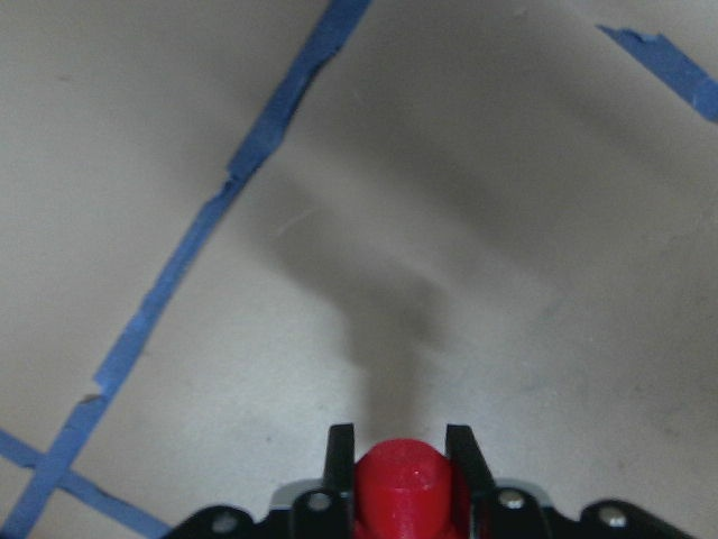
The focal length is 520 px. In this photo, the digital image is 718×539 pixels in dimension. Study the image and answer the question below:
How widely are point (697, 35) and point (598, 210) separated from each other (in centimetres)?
6.0

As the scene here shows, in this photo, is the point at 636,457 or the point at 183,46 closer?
the point at 183,46

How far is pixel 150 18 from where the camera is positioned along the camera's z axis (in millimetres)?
155

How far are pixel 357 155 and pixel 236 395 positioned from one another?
94mm

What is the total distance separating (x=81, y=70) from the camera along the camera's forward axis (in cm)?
15.9

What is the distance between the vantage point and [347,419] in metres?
0.188

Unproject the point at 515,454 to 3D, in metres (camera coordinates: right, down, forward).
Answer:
(0.055, 0.070, 0.192)

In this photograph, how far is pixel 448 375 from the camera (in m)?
0.184

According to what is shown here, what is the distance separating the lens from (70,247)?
17.1cm

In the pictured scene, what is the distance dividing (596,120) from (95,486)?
218 millimetres

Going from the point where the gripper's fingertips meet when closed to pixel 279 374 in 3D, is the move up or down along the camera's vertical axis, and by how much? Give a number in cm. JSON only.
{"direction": "up", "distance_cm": 2.2}

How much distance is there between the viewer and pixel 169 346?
180 mm

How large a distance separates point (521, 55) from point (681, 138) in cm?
5.9

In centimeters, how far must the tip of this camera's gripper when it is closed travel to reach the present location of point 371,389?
3.1

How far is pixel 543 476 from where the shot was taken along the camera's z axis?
194mm

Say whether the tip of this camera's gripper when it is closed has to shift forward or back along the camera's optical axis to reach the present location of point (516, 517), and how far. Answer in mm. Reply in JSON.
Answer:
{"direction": "back", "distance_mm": 53}

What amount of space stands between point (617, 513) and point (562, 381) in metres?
0.085

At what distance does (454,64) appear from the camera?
0.526 ft

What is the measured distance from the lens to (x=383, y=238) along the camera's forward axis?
0.173 metres

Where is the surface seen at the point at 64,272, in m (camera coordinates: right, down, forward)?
(-0.101, 0.002, 0.173)

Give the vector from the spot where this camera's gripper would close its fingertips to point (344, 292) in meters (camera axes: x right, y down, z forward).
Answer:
(-0.018, -0.051, 0.017)

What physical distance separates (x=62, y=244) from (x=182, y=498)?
0.102 m

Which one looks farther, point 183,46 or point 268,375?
point 268,375

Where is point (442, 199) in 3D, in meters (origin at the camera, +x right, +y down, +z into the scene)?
(0.025, -0.022, 0.170)

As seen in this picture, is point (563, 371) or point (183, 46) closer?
point (183, 46)
